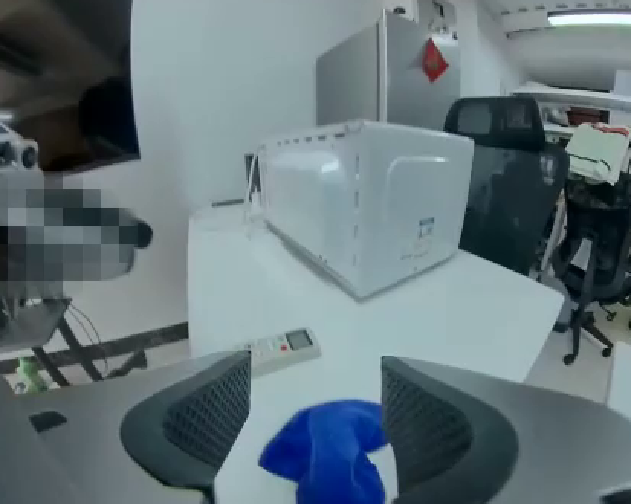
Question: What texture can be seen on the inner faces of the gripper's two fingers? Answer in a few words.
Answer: A fine grid-like mesh

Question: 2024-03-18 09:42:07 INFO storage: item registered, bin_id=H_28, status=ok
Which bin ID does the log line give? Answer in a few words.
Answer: H_28

Question: Which one is farther, camera-wise: the spot at x=294, y=95 or the white remote control at x=280, y=347?
Answer: The spot at x=294, y=95

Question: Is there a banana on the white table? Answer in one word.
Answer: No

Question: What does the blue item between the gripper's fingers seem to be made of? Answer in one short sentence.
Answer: It seems to be made of soft fabric.

Question: I'd like the distance from the camera to the spot at x=240, y=158.
Answer: 1047 millimeters

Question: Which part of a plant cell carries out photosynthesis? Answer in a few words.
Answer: The chloroplast

